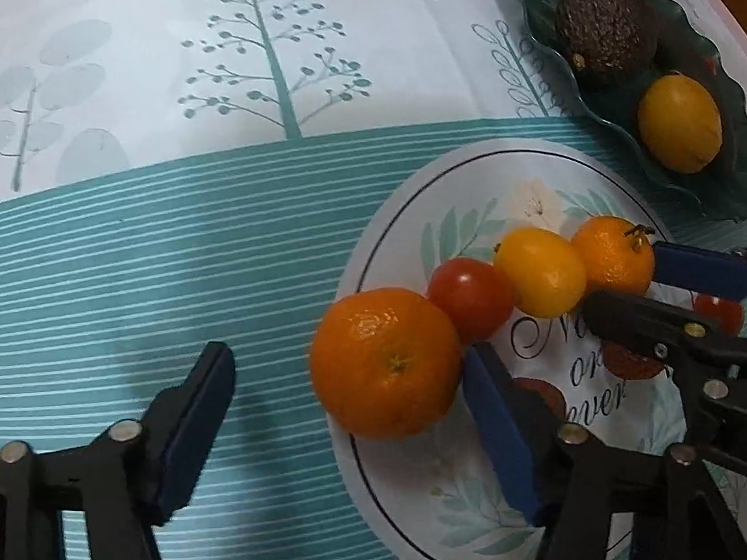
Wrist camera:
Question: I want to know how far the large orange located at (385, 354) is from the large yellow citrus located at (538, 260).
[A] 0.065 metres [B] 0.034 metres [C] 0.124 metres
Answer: A

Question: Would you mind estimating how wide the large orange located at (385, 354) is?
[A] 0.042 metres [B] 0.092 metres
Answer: A

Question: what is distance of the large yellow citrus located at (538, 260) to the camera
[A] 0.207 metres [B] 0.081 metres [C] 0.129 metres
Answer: C

